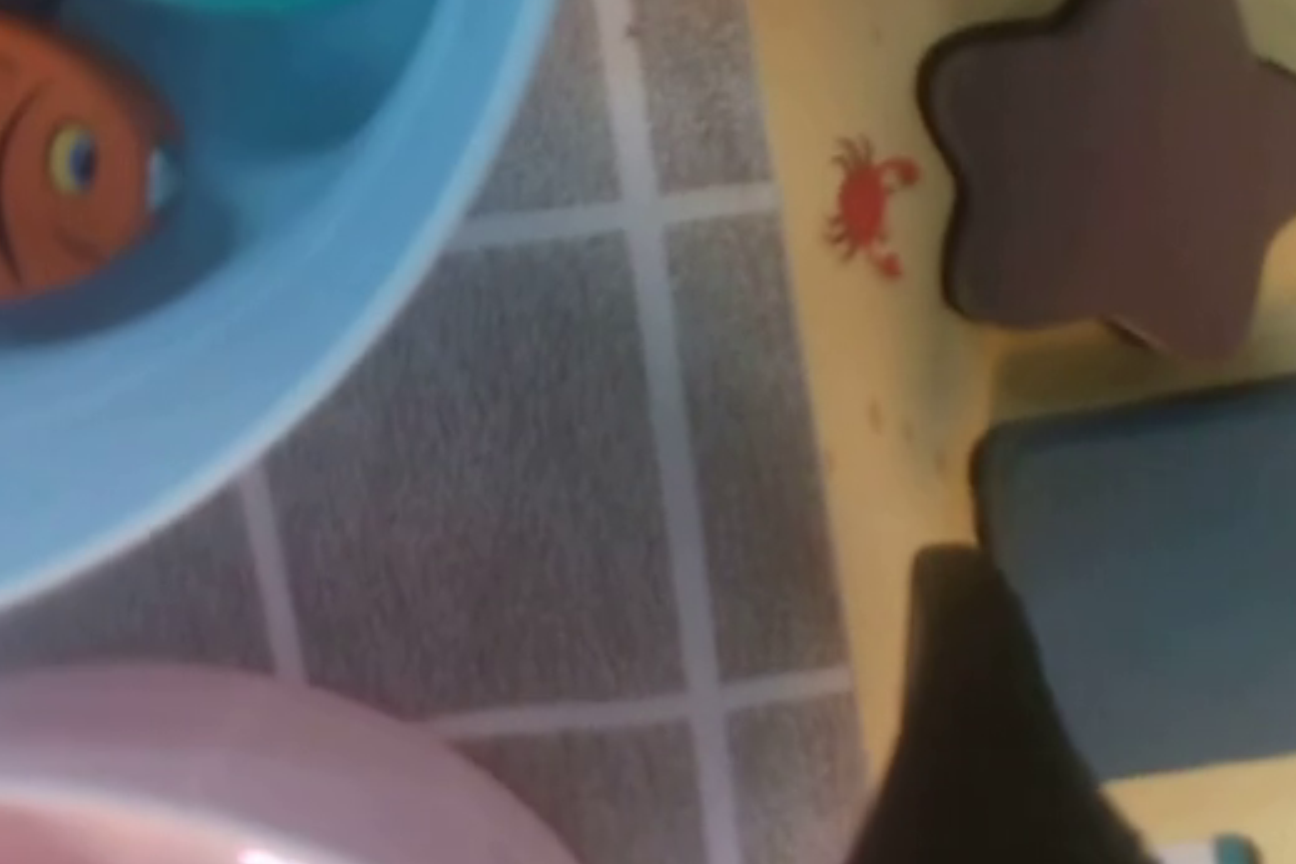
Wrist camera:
the brown star real width: 34mm
